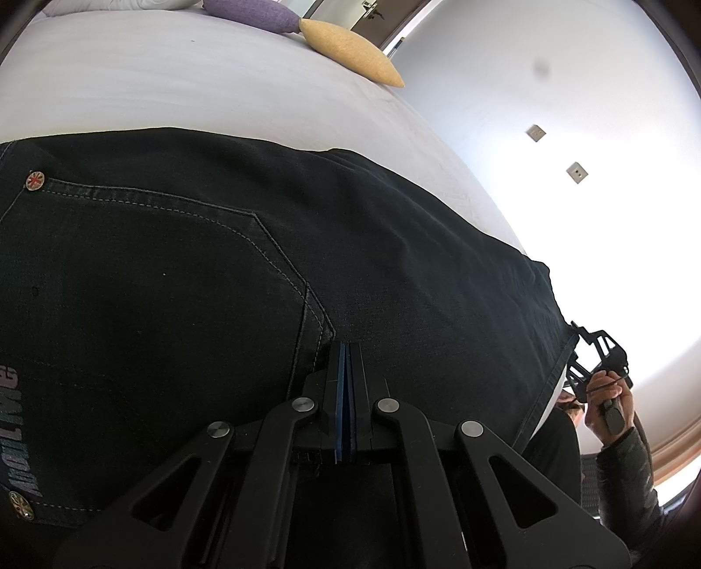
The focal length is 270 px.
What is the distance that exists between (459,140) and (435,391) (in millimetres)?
1967

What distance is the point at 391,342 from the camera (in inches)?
5.62

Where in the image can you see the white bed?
[175,79]

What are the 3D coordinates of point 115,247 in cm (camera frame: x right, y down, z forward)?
(-9.5, -1.5, 8.5)

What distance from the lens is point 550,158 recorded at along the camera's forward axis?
105.4 centimetres

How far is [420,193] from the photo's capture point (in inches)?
9.98

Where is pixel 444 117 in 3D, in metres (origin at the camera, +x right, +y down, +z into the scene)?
(0.822, -1.277, 1.677)

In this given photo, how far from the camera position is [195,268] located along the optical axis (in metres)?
0.104

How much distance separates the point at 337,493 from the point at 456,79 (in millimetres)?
2465

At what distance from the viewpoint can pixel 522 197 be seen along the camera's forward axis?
1.223m

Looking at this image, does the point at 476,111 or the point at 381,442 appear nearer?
the point at 381,442

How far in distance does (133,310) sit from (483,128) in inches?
78.92

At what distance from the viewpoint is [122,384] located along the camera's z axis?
69mm

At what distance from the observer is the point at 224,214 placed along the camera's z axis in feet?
0.407

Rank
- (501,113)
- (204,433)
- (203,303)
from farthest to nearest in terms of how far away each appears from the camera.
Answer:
(501,113) → (203,303) → (204,433)

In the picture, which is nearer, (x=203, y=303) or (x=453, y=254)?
(x=203, y=303)

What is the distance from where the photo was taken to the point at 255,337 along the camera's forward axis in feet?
0.346
